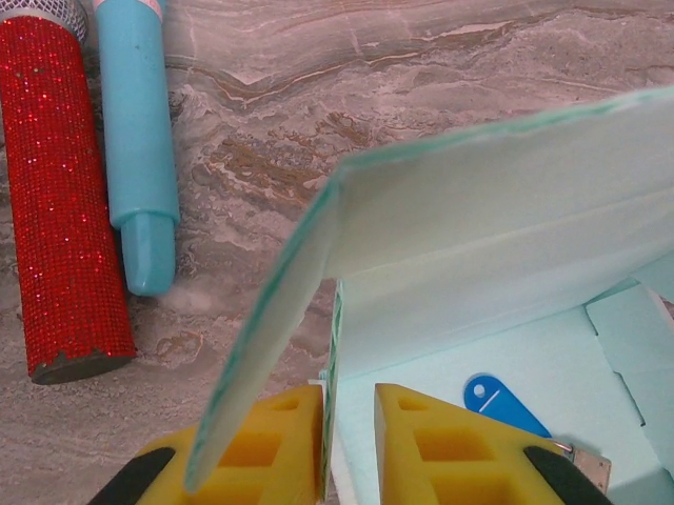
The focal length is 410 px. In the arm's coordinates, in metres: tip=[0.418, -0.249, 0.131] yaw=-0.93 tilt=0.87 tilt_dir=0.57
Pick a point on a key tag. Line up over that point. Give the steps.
Key tag: at (488, 397)
Going straight down, the gripper lands at: (327, 423)
Error right in the picture ~ 0.079 m
Error up in the picture ~ 0.012 m
Picture right, in the arm's axes = (cos(yaw), sin(yaw)) = (cos(-0.93), sin(-0.93)) = (0.598, -0.802)
Picture up, in the arm's axes = (-sin(yaw), cos(yaw)) = (0.802, 0.598)
Move = error right * picture right + error up * picture up = 0.079 * (0.598, -0.802) + 0.012 * (0.802, 0.598) = (0.057, -0.056) m
Goal = tip + move = (0.418, -0.249) + (0.057, -0.056) = (0.475, -0.305) m
Length of the move = sqrt(0.057**2 + (-0.056)**2) = 0.080 m
Lined up already (within 0.02 m)? 0.080 >= 0.02, so no
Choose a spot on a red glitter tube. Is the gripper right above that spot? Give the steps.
Red glitter tube: at (76, 316)
Going straight down, the gripper lands at: (327, 423)
Error right in the picture ~ -0.106 m
Error up in the picture ~ 0.039 m
Picture right, in the arm's axes = (cos(yaw), sin(yaw)) = (cos(-0.93), sin(-0.93)) = (0.598, -0.802)
Picture up, in the arm's axes = (-sin(yaw), cos(yaw)) = (0.802, 0.598)
Move = error right * picture right + error up * picture up = -0.106 * (0.598, -0.802) + 0.039 * (0.802, 0.598) = (-0.032, 0.108) m
Goal = tip + move = (0.418, -0.249) + (-0.032, 0.108) = (0.386, -0.141) m
Length of the move = sqrt((-0.032)**2 + 0.108**2) = 0.113 m
Lined up (within 0.02 m)? 0.113 >= 0.02, so no
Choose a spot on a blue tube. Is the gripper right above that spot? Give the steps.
Blue tube: at (139, 141)
Going straight down, the gripper lands at: (327, 423)
Error right in the picture ~ -0.098 m
Error up in the picture ~ 0.129 m
Picture right, in the arm's axes = (cos(yaw), sin(yaw)) = (cos(-0.93), sin(-0.93)) = (0.598, -0.802)
Picture up, in the arm's axes = (-sin(yaw), cos(yaw)) = (0.802, 0.598)
Move = error right * picture right + error up * picture up = -0.098 * (0.598, -0.802) + 0.129 * (0.802, 0.598) = (0.045, 0.156) m
Goal = tip + move = (0.418, -0.249) + (0.045, 0.156) = (0.463, -0.093) m
Length of the move = sqrt(0.045**2 + 0.156**2) = 0.162 m
Lined up (within 0.02 m)? 0.162 >= 0.02, so no
